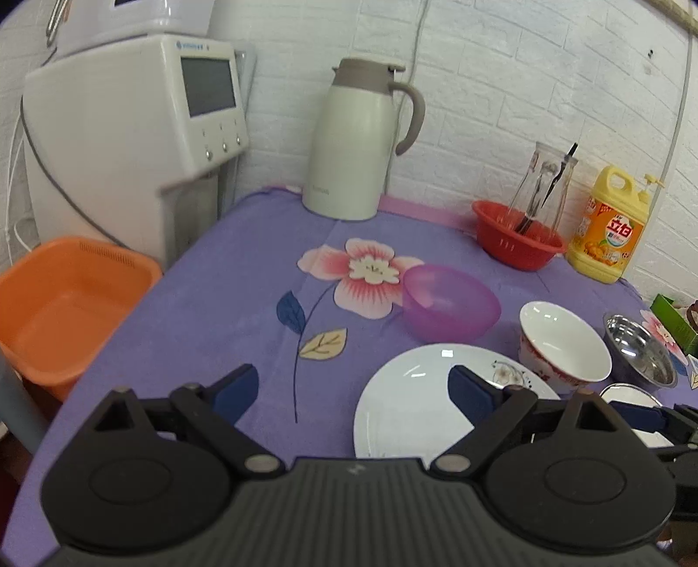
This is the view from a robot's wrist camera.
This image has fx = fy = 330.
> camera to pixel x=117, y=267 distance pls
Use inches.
17.1
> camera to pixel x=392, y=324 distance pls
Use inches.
12.4
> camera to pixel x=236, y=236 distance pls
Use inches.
15.5
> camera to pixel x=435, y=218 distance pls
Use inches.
23.2
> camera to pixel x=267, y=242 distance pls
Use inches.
15.6
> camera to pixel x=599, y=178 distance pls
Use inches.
19.2
